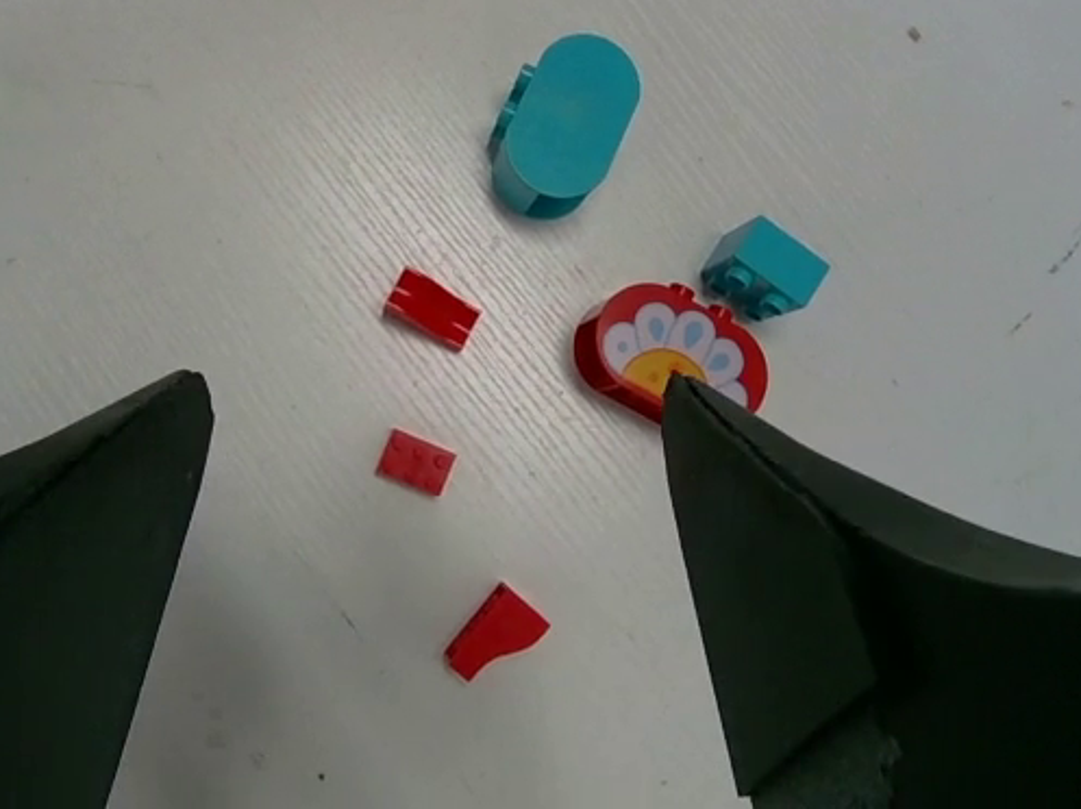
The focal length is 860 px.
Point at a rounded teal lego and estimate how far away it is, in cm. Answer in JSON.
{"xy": [568, 111], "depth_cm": 29.8}
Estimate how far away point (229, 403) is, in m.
0.299
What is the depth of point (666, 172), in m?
0.333
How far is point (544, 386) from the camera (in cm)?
31.3
